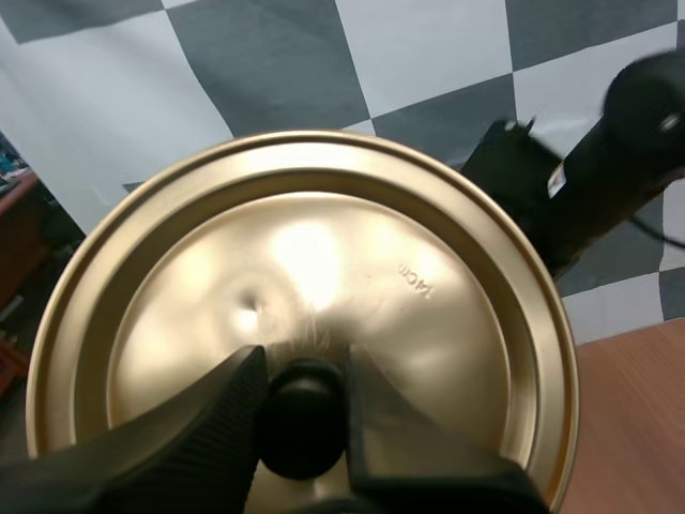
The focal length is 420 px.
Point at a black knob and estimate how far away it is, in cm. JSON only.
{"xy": [301, 423], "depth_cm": 11.1}
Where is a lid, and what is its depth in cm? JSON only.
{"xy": [295, 243], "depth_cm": 14.8}
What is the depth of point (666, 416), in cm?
49.0
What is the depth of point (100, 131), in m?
0.452
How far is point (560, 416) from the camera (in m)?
0.139
